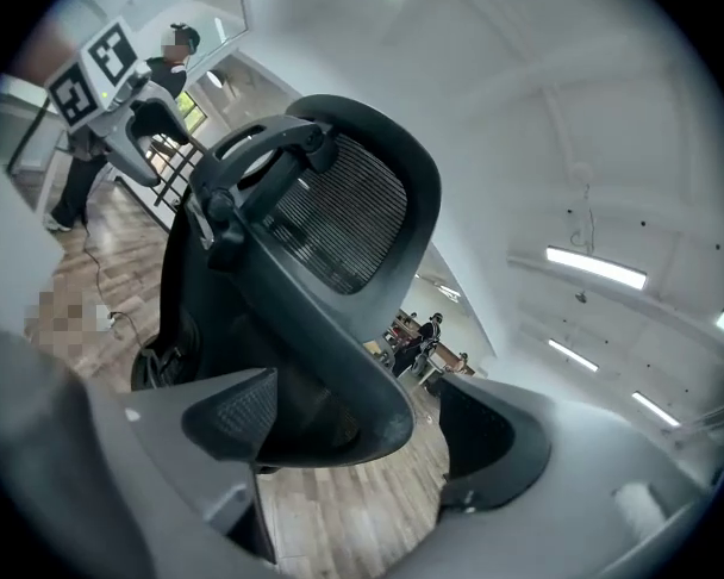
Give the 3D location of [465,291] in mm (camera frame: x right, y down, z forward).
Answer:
(1767, 36, 2854)

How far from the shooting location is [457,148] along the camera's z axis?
1.909 metres

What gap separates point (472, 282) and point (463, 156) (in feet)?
6.570

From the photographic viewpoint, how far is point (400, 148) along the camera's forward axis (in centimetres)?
13.3

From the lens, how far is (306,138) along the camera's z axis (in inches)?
4.84

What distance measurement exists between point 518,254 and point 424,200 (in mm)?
3763

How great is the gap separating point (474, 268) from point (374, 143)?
3247 millimetres

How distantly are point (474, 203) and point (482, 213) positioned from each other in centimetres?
25.5

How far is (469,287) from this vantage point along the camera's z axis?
286.1 centimetres

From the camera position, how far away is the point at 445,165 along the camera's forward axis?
203.2 centimetres

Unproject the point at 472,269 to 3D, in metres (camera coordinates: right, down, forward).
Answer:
(1.853, -0.324, 2.753)

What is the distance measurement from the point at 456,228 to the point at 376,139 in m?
2.780

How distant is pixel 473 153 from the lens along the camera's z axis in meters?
1.866

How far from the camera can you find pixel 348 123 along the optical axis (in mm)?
131

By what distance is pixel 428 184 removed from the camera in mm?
144

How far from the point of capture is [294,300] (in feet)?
0.363

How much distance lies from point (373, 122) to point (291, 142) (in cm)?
7.6

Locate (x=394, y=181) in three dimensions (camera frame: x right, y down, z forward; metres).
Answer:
(0.033, -0.107, 0.160)
